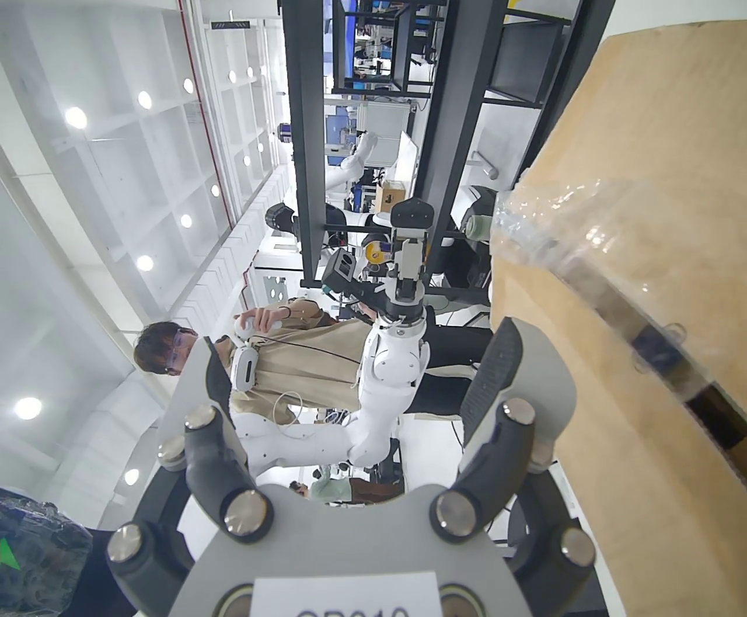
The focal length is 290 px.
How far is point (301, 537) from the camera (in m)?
0.06
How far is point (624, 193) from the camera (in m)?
0.14
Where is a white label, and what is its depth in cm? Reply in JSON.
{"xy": [411, 594], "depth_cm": 5.8}
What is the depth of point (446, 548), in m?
0.06
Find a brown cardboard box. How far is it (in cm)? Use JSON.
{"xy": [390, 193], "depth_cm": 149.4}
